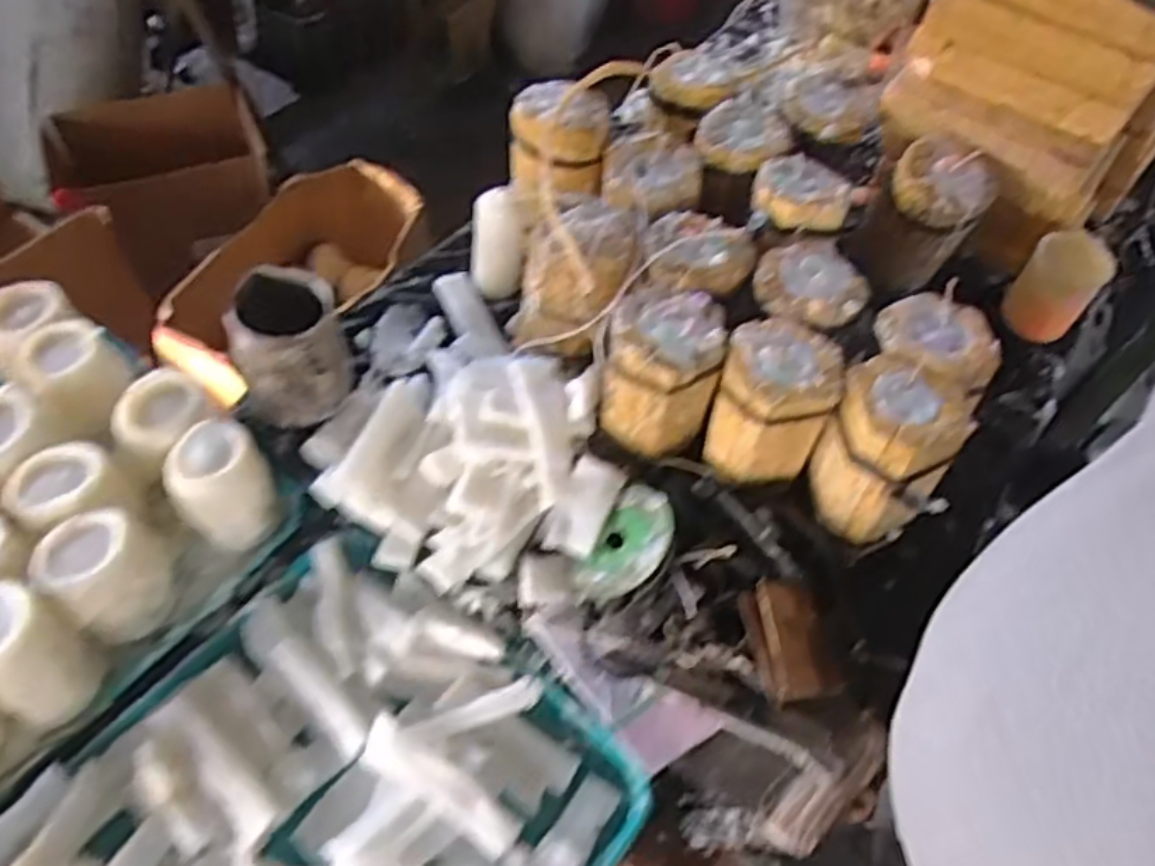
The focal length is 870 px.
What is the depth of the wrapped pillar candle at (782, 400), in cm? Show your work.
Edges: (794, 321), (750, 483)
Physical size ≈ 13.7 cm
Apparent size = √((794 - 750)² + (483 - 321)²) = 168 px
Distance from the camera = focal length × physical size / apparent size = 870 × 13.7 / 168 = 70.9 cm
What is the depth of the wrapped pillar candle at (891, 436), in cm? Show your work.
Edges: (925, 366), (840, 537)
Physical size ≈ 15.3 cm
Apparent size = √((925 - 840)² + (537 - 366)²) = 191 px
Distance from the camera = focal length × physical size / apparent size = 870 × 15.3 / 191 = 69.7 cm
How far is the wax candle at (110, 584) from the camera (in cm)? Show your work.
Edges: (54, 527), (162, 624)
Physical size ≈ 11.0 cm
Apparent size = √((162 - 54)² + (624 - 527)²) = 145 px
Distance from the camera = focal length × physical size / apparent size = 870 × 11.0 / 145 = 66.0 cm
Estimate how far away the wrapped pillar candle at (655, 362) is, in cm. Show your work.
Edges: (655, 287), (655, 457)
Physical size ≈ 14.1 cm
Apparent size = 457 - 287 = 170 px
Distance from the camera = focal length × physical size / apparent size = 870 × 14.1 / 170 = 72.2 cm
